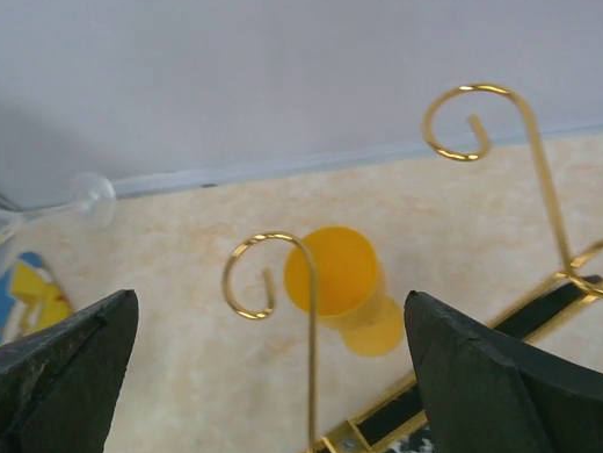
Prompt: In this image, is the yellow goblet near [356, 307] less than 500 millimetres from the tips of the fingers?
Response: yes

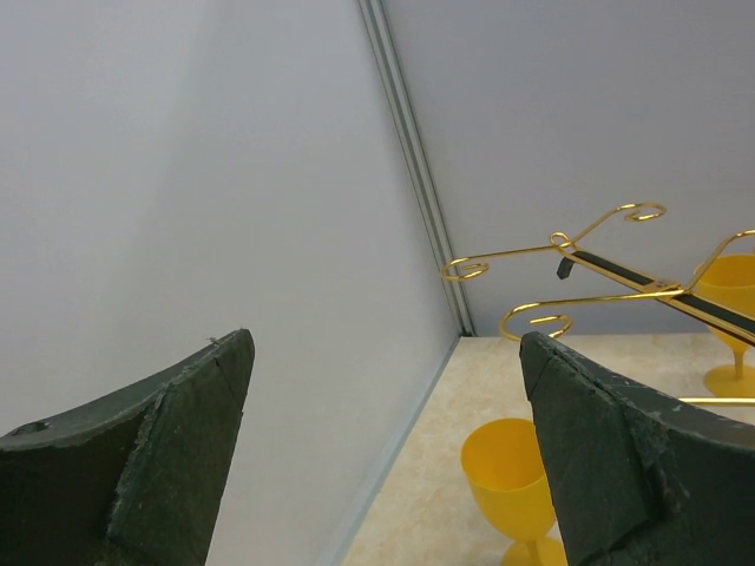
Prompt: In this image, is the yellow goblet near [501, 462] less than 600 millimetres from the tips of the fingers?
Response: yes

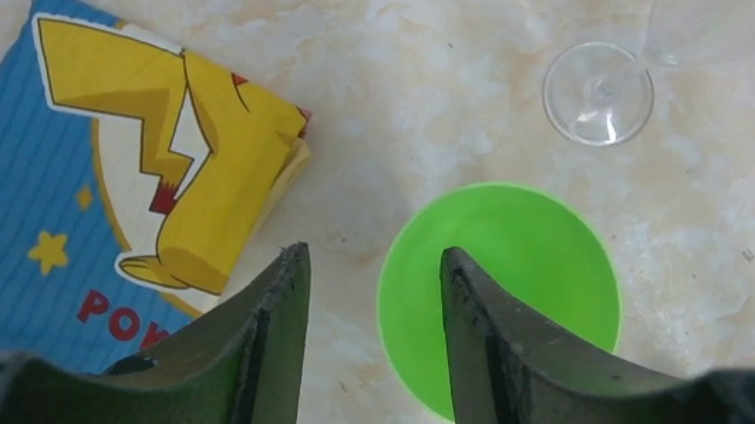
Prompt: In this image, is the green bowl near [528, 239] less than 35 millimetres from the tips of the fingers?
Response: no

